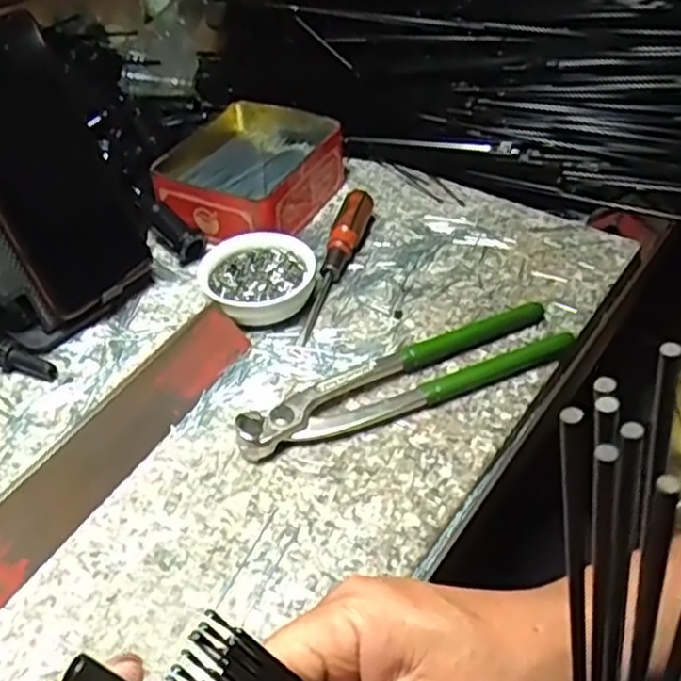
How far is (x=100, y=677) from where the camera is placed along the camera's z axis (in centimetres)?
20.2

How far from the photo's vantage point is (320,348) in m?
0.45

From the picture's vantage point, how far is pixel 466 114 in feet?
1.94

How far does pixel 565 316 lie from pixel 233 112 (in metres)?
0.32

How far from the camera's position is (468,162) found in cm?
58.8

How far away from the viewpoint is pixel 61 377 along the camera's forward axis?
443 mm

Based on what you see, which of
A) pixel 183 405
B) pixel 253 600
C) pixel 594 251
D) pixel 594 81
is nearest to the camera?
pixel 253 600

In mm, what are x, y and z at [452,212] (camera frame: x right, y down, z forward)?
(83, -95, 551)

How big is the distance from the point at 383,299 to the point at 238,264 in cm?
9.9

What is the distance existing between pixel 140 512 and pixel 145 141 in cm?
31.7

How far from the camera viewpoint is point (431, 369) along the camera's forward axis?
1.424 feet

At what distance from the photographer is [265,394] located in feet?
1.40

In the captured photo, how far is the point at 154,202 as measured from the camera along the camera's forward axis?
527 millimetres

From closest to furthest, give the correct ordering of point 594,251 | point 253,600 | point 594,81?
point 253,600
point 594,251
point 594,81

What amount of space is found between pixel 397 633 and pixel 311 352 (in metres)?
0.23

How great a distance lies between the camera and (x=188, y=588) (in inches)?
13.31

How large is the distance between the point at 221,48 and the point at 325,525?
566 mm

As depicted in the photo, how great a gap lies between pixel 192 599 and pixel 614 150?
43.5 cm

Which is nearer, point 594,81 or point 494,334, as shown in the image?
point 494,334

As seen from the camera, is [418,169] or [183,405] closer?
[183,405]

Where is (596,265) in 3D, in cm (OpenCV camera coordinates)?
(17.3, -5.1, 50.0)

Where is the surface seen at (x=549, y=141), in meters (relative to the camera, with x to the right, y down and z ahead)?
(0.161, -0.153, 0.573)
